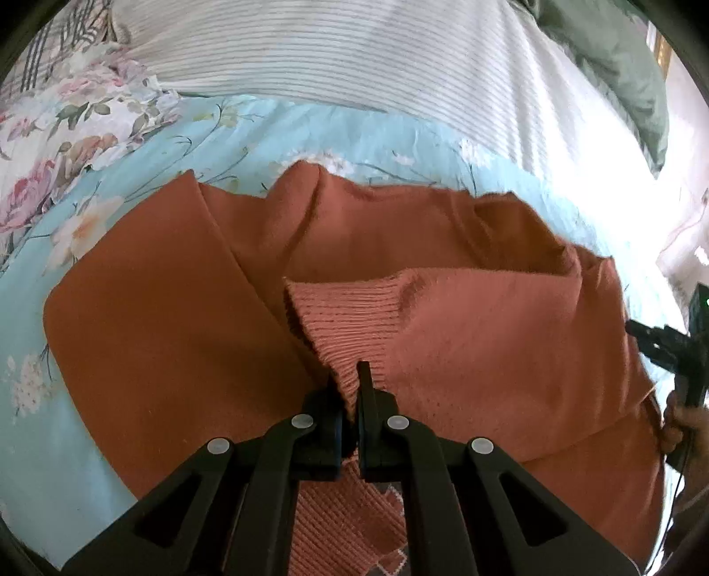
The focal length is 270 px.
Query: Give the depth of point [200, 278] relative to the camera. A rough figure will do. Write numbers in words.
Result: Fifteen centimetres
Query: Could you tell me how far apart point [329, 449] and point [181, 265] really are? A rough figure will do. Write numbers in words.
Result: Fourteen centimetres
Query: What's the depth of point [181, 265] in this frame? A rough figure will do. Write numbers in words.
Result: Fourteen centimetres
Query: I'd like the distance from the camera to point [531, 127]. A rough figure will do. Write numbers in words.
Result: Thirty centimetres
